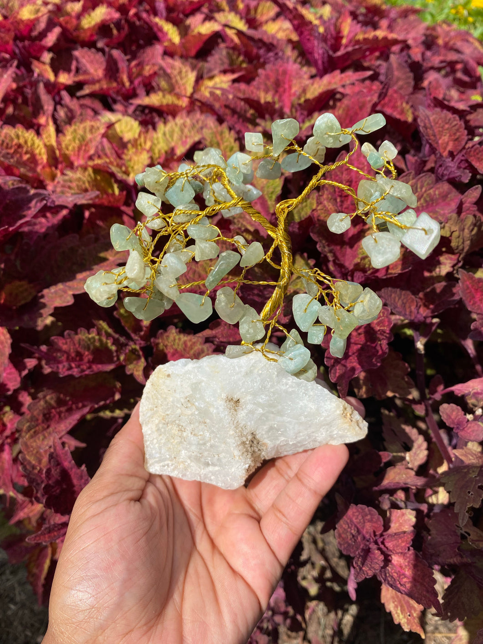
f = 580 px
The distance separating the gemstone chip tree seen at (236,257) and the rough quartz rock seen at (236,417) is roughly 3.9 inches.
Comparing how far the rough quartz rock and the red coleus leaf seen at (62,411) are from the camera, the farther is the red coleus leaf.
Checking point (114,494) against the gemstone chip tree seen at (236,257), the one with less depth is the gemstone chip tree seen at (236,257).
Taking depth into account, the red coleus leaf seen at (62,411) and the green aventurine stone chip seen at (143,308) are 5.3 inches apart.
